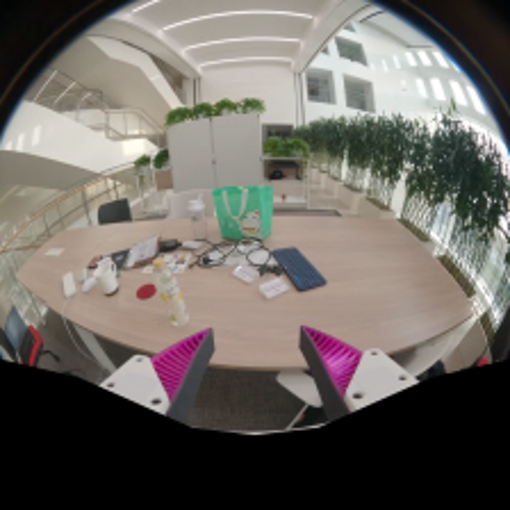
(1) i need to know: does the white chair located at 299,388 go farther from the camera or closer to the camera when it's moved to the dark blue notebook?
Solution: farther
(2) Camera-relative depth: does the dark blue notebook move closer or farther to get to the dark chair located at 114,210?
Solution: farther
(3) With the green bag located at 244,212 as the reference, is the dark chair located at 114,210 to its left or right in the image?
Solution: left
